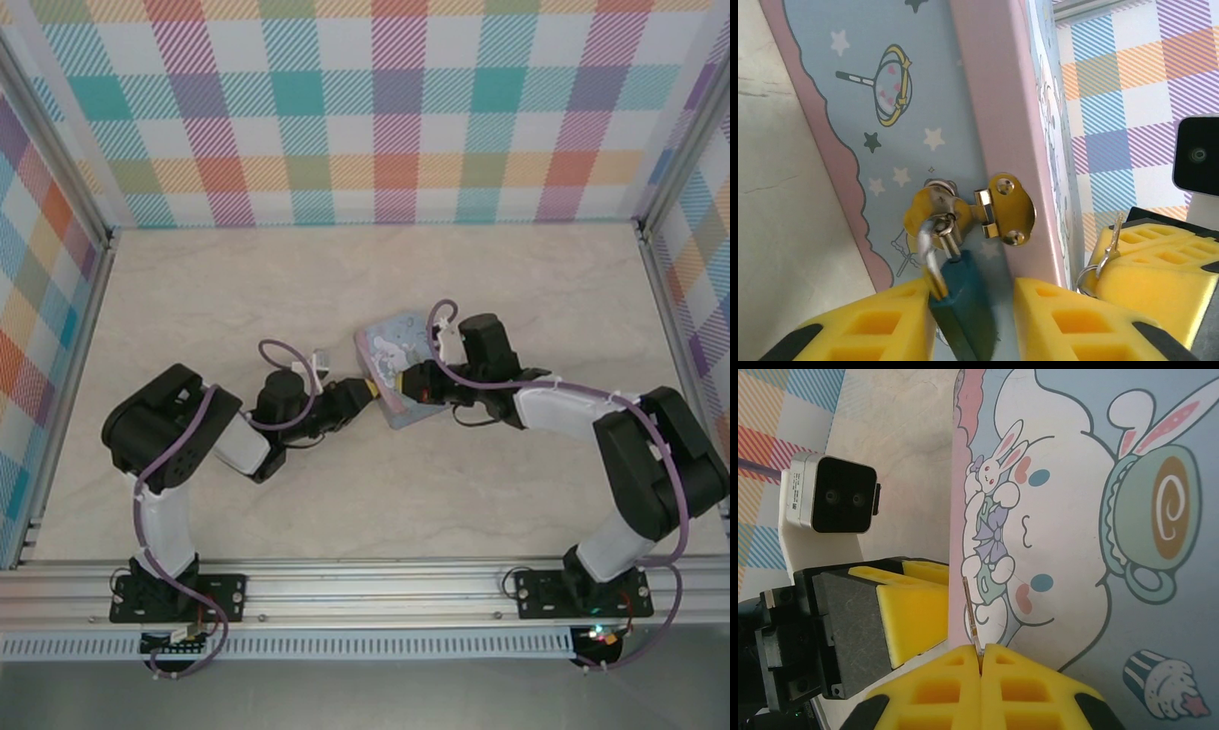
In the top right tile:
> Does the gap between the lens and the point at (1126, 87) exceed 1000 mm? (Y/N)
N
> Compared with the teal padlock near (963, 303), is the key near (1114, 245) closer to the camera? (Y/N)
N
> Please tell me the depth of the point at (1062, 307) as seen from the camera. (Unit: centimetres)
Roughly 7.1 cm.
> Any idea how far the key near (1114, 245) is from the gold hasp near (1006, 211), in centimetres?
I get 6.1 cm.
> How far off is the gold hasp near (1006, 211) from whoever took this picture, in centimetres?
It's 8.2 cm away.
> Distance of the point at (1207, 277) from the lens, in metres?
Roughly 0.102 m from the viewpoint.
